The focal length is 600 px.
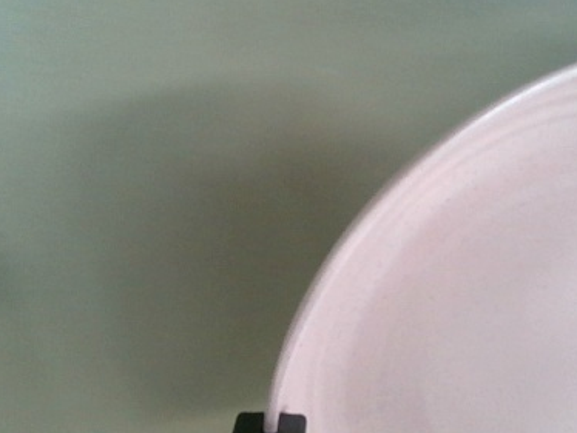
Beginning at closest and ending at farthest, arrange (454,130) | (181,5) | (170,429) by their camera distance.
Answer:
(454,130) → (181,5) → (170,429)

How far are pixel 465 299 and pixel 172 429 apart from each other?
0.29 meters

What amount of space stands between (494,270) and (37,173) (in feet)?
0.83

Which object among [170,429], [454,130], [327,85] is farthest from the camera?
[170,429]

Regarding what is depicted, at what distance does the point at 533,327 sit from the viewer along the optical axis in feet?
0.61

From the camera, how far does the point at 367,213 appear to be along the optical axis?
150 millimetres

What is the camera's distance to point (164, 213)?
0.35 metres

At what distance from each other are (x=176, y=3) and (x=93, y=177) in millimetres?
104

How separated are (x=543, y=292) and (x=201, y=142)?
212 millimetres

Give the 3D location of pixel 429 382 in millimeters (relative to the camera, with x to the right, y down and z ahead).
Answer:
(45, 53, 187)

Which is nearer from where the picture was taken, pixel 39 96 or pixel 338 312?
pixel 338 312

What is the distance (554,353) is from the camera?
0.19 m

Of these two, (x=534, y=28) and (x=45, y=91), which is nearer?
(x=45, y=91)

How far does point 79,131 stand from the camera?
0.33m

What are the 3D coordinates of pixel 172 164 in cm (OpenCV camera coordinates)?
(-6.5, -2.9, 34.0)

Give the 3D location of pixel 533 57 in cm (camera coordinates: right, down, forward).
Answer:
(14.3, -9.3, 34.8)

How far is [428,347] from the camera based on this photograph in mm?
182

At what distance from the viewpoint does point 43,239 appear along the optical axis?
34.3 centimetres

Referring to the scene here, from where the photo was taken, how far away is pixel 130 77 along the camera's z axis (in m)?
0.32

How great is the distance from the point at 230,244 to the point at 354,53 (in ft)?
0.43

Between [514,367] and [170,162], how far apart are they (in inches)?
8.61

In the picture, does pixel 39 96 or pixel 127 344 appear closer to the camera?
pixel 39 96

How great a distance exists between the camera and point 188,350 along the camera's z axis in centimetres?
38.3
